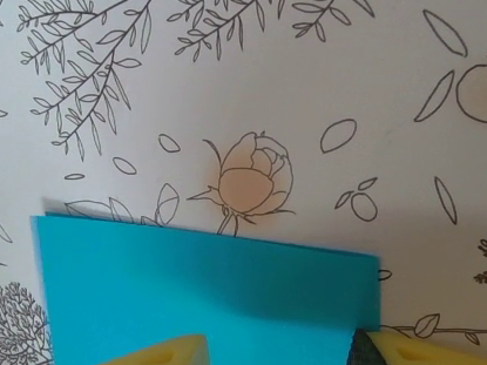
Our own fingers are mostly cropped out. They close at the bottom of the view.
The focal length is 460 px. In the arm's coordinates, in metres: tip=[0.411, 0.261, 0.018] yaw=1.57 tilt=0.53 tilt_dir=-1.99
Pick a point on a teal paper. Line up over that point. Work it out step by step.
Teal paper: pixel (279, 308)
Spot straight below the gripper: (299, 338)
Error right in the image ≈ -0.004 m
Error up in the image ≈ 0.006 m
Image right, in the arm's axes = (cos(yaw), sin(yaw)) = (cos(1.57), sin(1.57)) = (0.001, 1.000)
Image up, in the arm's axes = (-sin(yaw), cos(yaw)) = (-1.000, 0.001)
Move = error right × image right + error up × image up = -0.004 × (0.001, 1.000) + 0.006 × (-1.000, 0.001) = (-0.006, -0.004) m
Target = tip + move = (0.411, 0.261) + (-0.006, -0.004) = (0.405, 0.257) m
Distance to move = √((-0.006)² + (-0.004)²) = 0.007 m
Lined up before the move (within 0.02 m)? 0.007 < 0.02, so yes
